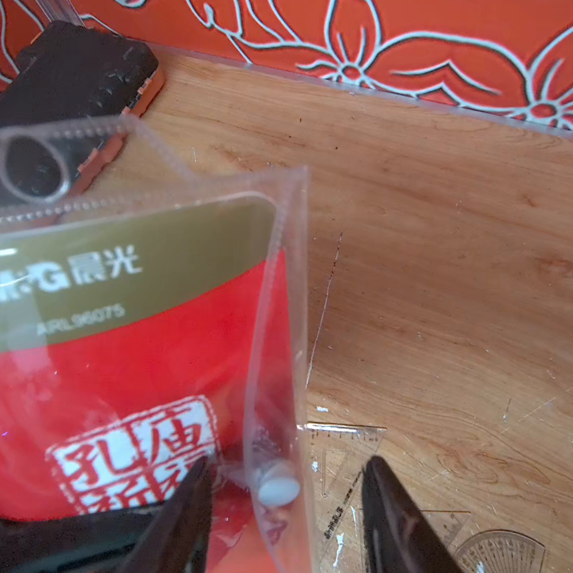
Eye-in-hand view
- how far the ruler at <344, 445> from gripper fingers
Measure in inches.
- ~9.0 inches
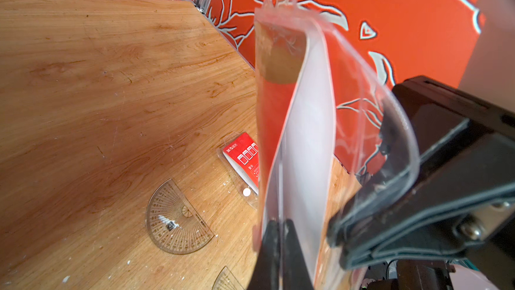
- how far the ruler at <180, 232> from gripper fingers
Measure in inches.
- ~8.8 inches
